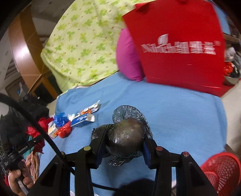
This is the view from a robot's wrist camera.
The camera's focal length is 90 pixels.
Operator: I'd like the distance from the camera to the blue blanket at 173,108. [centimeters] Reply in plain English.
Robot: 26 cm.
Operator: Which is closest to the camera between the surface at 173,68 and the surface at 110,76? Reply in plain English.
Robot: It's the surface at 173,68.
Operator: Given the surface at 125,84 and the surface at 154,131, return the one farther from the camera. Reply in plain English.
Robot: The surface at 125,84 is further away.
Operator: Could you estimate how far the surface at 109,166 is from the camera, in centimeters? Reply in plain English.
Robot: Roughly 21 cm.
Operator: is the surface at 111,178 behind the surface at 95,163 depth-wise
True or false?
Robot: True.
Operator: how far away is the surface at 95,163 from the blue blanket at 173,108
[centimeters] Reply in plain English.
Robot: approx 27 cm
